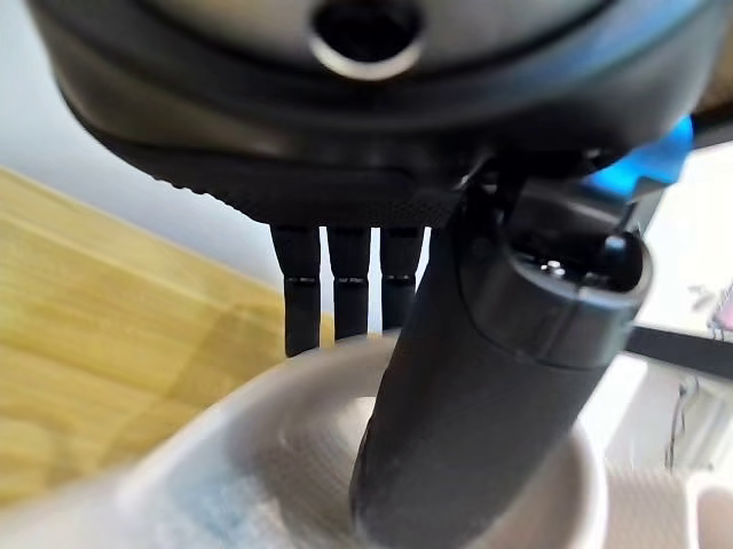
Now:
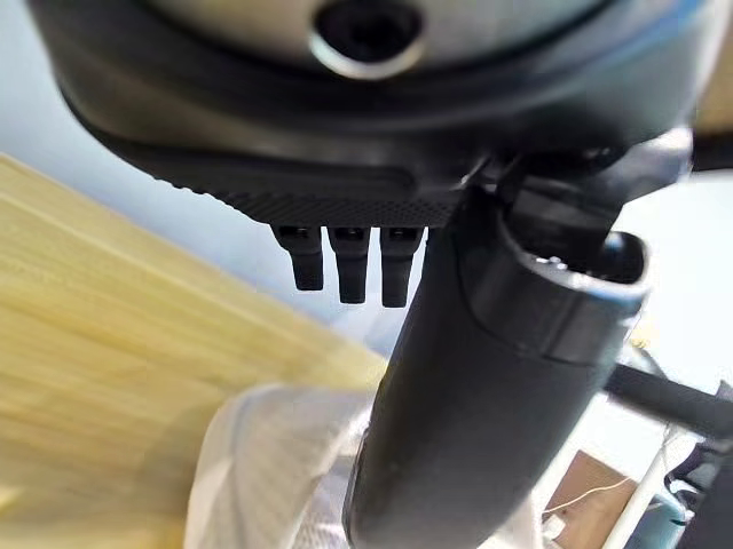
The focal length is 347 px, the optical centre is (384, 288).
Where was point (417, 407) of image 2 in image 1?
on the gripper
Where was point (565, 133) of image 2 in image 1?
on the gripper
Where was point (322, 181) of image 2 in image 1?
on the gripper
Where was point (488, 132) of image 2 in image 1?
on the gripper
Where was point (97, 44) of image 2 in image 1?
on the gripper
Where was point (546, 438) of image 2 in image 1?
on the gripper
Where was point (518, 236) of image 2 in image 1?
on the gripper
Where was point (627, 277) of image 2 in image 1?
on the gripper
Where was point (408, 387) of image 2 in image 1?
on the gripper
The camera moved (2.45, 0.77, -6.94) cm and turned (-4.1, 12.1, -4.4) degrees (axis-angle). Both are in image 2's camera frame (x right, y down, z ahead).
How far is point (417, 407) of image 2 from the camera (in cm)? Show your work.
Same point in image 1: it moves with the camera, so can't triangulate
Depth ≈ 6.3 cm
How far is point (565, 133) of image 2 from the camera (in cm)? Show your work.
Same point in image 1: it moves with the camera, so can't triangulate
Depth ≈ 4.7 cm
